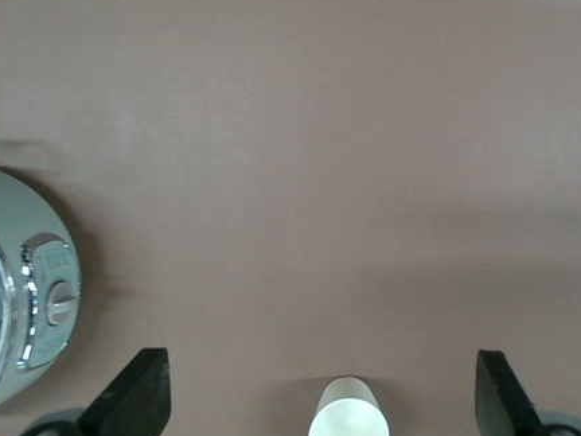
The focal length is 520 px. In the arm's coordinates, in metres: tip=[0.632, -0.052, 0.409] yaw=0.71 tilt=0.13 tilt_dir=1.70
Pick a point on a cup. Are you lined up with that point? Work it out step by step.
Cup: pixel (349, 431)
Where the gripper would land: (319, 246)
Error right in the picture ≈ 0.024 m
Error up in the picture ≈ -0.173 m
Picture right, in the arm's axes = (cos(yaw), sin(yaw)) = (cos(0.71), sin(0.71)) = (0.758, 0.652)
Picture up, in the arm's axes = (-sin(yaw), cos(yaw)) = (-0.652, 0.758)
Move = error right × picture right + error up × picture up = 0.024 × (0.758, 0.652) + (-0.173) × (-0.652, 0.758) = (0.131, -0.115) m
Goal = tip + move = (0.632, -0.052) + (0.131, -0.115) = (0.763, -0.167) m
Length of the move = √(0.131² + (-0.115)²) = 0.174 m
Lined up (within 0.02 m)? 0.174 ≥ 0.02, so no
